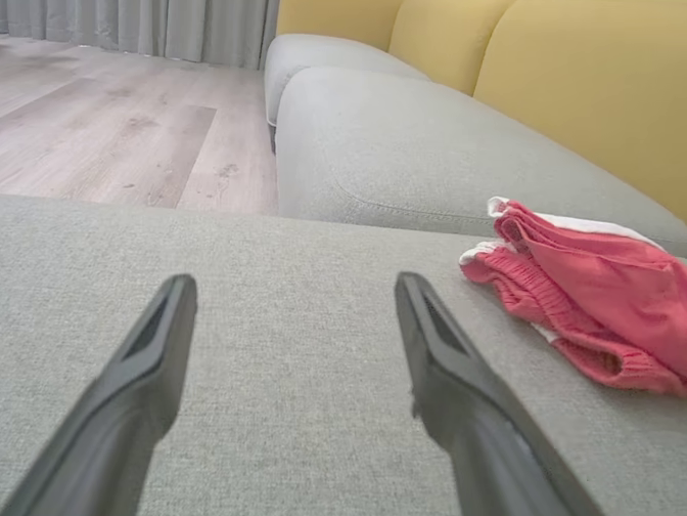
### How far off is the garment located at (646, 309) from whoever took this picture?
10.8 in

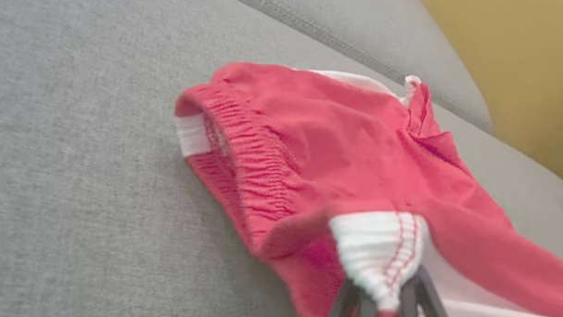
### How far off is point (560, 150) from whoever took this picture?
30.1 in

